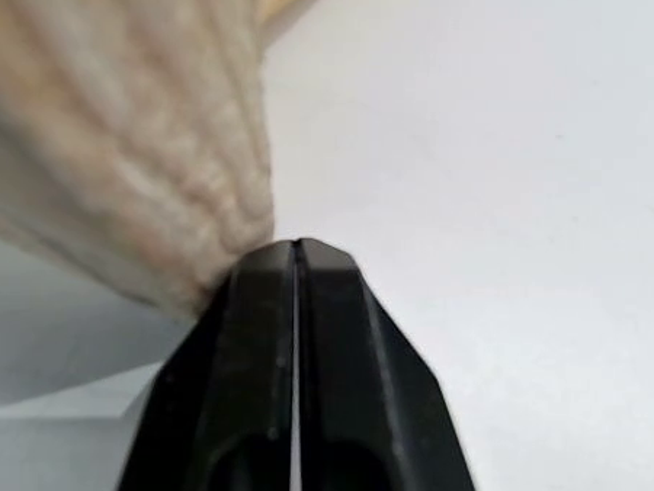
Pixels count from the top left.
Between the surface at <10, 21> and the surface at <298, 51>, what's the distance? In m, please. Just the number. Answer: 0.093
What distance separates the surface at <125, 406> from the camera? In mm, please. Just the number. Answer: 79
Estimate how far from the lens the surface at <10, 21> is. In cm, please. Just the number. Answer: 4.6
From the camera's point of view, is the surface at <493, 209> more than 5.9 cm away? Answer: yep
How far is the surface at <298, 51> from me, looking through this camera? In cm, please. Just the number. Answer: 12.9
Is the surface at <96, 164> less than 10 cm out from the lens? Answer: yep
